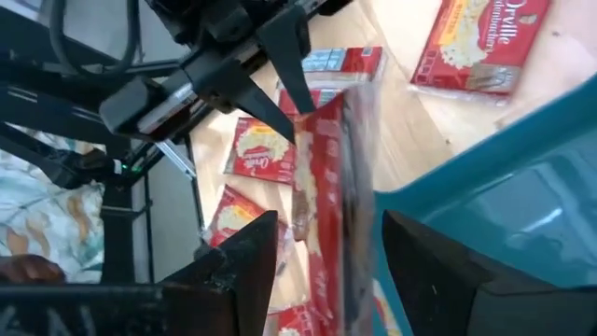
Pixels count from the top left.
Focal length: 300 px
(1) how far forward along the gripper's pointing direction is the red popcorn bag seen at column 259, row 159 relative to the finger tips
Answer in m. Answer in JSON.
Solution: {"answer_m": 0.361}
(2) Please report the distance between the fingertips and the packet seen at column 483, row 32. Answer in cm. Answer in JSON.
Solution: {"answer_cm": 32.0}
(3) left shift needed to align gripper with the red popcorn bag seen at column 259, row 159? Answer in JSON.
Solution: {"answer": true}
